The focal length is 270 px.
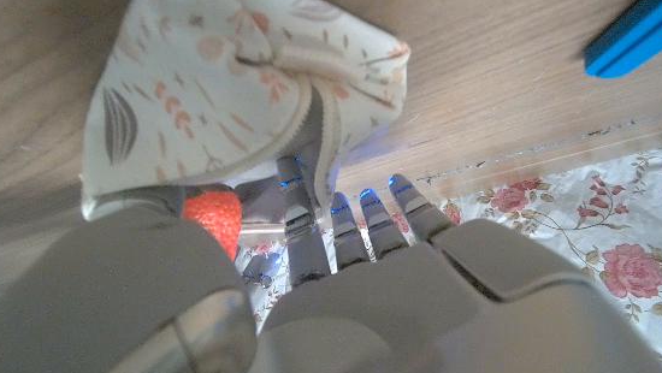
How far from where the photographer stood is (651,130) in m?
0.310

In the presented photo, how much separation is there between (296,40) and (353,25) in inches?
0.70

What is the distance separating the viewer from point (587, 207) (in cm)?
45.9

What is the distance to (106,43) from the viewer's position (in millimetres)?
85

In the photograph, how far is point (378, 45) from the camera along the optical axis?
8.7 centimetres

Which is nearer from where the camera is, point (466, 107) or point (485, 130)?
point (466, 107)

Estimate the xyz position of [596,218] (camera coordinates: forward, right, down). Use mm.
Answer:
(449, 469, 52)

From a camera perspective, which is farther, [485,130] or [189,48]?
[485,130]

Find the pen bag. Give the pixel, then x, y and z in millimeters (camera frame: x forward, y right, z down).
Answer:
[242,75], at (76, -24, -28)

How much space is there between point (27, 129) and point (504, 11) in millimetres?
194

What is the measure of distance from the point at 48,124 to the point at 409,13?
0.484ft

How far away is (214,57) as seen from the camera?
75 mm

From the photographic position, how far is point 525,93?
0.529 ft

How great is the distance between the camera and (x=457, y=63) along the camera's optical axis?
4.88 inches

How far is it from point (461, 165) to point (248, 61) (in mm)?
281

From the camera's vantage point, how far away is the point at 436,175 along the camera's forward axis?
32.3 centimetres

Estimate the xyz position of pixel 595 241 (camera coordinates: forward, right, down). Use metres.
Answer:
(0.437, 0.455, 0.087)
